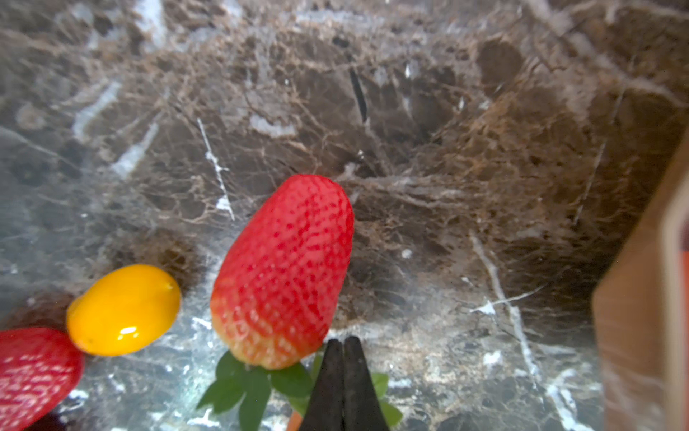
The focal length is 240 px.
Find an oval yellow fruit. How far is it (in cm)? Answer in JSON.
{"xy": [123, 313], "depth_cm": 7.8}
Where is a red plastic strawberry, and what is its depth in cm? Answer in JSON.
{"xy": [281, 277], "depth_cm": 6.9}
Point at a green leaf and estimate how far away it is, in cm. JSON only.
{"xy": [290, 379], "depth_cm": 7.7}
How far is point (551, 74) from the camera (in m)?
0.09
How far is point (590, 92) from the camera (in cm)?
8.7
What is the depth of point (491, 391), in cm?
12.1
